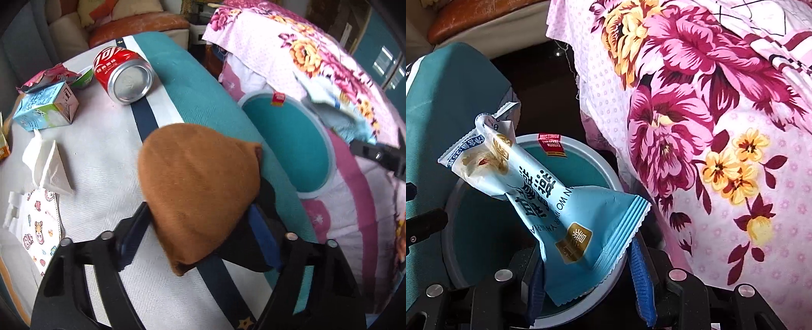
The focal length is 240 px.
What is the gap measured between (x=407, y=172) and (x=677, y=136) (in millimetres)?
308

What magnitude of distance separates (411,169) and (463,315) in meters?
0.256

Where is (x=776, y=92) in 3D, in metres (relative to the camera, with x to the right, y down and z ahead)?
(0.139, -0.060, 0.150)

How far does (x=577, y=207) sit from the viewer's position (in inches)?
4.29

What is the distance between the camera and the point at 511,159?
12.3 cm

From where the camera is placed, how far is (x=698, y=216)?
15.9cm

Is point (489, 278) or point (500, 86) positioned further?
point (500, 86)

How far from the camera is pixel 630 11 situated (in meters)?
0.237

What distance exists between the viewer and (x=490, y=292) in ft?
0.200

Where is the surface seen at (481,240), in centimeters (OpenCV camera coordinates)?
(-18.7, 11.1, 29.7)

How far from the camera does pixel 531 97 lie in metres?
1.022

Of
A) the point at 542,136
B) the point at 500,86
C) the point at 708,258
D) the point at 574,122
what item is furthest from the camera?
the point at 574,122

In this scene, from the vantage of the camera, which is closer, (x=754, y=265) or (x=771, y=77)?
(x=754, y=265)

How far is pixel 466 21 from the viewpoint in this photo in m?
0.715

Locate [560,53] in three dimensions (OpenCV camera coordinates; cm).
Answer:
(-25.0, -60.0, 114.3)

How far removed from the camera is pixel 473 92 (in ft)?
1.309

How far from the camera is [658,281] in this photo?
7.5 cm

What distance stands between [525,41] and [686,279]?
1.129 m

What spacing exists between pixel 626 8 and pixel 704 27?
105mm

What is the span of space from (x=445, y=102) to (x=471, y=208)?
184 mm

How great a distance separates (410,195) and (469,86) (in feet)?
0.979

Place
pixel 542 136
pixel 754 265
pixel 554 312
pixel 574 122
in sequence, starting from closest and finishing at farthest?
pixel 754 265, pixel 554 312, pixel 542 136, pixel 574 122

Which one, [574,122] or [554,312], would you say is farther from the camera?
[574,122]
